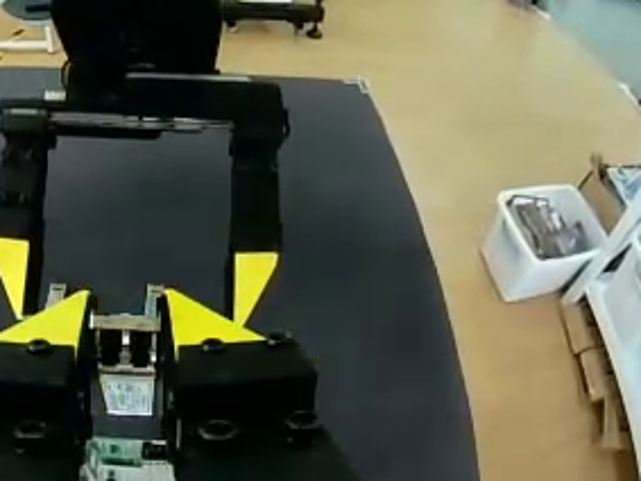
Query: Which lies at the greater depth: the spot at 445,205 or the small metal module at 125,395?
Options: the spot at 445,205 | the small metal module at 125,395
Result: the spot at 445,205
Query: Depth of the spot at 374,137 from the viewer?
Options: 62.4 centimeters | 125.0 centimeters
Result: 62.4 centimeters
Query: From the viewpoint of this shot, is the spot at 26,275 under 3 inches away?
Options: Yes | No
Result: No
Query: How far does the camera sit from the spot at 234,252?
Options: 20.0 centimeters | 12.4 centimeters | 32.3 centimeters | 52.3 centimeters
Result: 20.0 centimeters
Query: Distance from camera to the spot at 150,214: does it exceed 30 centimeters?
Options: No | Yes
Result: Yes
